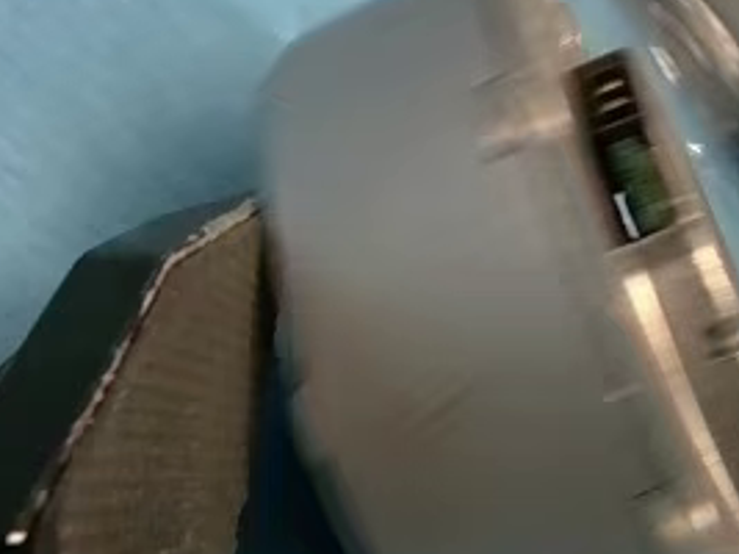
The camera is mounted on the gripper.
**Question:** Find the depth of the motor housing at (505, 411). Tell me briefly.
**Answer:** The motor housing at (505, 411) sits 9.1 cm from the camera.

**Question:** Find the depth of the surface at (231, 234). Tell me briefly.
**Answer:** The surface at (231, 234) sits 9.1 cm from the camera.

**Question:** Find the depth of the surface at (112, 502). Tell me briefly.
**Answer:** The surface at (112, 502) sits 7.1 cm from the camera.

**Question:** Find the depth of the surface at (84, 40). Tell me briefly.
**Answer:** The surface at (84, 40) sits 13.6 cm from the camera.

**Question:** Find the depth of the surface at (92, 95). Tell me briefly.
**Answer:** The surface at (92, 95) sits 13.2 cm from the camera.

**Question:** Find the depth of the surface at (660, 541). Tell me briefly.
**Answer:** The surface at (660, 541) sits 8.9 cm from the camera.

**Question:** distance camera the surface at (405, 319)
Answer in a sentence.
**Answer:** The distance between the lens and the surface at (405, 319) is 9.2 cm.

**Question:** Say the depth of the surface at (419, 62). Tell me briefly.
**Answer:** The camera depth at the surface at (419, 62) is 10.7 cm.

